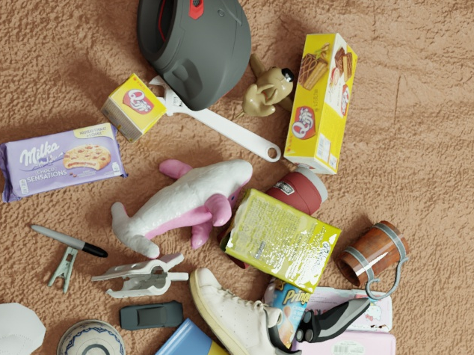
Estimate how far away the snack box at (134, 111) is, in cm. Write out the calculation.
Edges: (115, 89), (151, 127)
True span parallel to the image plane: about 8.8 cm
Span in the image = sqrt((151 - 115)^2 + (127 - 89)^2) = 52 px
Focal length: about 690 px
Distance from the camera = focal length * true span / span in the image = 690 * 8.8 / 52 = 116.8 cm
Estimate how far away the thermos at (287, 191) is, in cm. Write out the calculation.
Edges: (229, 258), (323, 184)
True span parallel to the image plane: about 21.2 cm
Span in the image = sqrt((323 - 229)^2 + (258 - 184)^2) = 120 px
Distance from the camera = focal length * true span / span in the image = 690 * 21.2 / 120 = 121.9 cm
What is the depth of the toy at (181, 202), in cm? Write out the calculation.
Edges: (133, 250), (241, 159)
True span parallel to the image plane: about 24.0 cm
Span in the image = sqrt((241 - 133)^2 + (250 - 159)^2) = 141 px
Distance from the camera = focal length * true span / span in the image = 690 * 24.0 / 141 = 117.4 cm
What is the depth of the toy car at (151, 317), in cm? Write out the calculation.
Edges: (119, 318), (183, 313)
True span parallel to the image plane: about 10.9 cm
Span in the image = sqrt((183 - 119)^2 + (318 - 313)^2) = 64 px
Distance from the camera = focal length * true span / span in the image = 690 * 10.9 / 64 = 117.5 cm
